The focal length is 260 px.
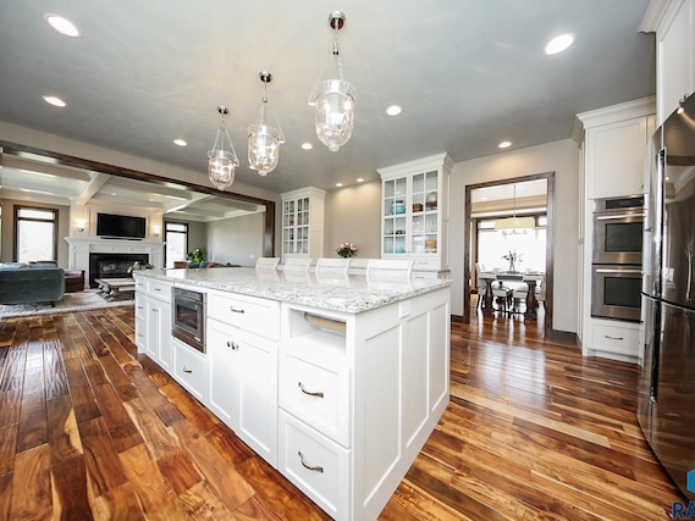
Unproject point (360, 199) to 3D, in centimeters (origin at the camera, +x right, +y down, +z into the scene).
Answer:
(25, -126, 542)

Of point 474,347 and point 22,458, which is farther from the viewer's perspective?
point 474,347

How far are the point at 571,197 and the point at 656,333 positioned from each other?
8.81 feet

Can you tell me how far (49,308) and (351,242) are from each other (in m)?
5.77

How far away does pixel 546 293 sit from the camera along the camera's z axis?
361 cm

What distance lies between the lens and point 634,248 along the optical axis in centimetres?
267

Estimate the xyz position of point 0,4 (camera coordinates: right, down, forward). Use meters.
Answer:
(-2.14, -1.58, 1.50)

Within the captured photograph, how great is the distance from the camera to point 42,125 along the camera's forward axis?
2951mm

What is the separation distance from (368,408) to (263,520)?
2.02ft

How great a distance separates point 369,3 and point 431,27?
467mm

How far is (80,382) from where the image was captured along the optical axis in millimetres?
1950

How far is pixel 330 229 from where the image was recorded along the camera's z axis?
19.3ft

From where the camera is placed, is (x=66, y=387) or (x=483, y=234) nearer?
(x=66, y=387)

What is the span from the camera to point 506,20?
5.63ft

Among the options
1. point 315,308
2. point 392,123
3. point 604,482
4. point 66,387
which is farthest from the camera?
point 392,123

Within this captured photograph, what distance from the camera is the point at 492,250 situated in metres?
8.20

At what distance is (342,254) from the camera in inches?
213

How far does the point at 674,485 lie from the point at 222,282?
2420 mm

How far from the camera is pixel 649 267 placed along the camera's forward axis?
5.13 feet

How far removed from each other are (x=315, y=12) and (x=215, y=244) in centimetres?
1019

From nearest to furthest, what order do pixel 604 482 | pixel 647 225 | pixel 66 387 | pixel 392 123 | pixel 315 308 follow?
pixel 315 308
pixel 604 482
pixel 647 225
pixel 66 387
pixel 392 123

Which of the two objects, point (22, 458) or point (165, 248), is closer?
point (22, 458)

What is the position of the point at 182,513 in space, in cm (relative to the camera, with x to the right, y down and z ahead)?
(-66, 101, 100)
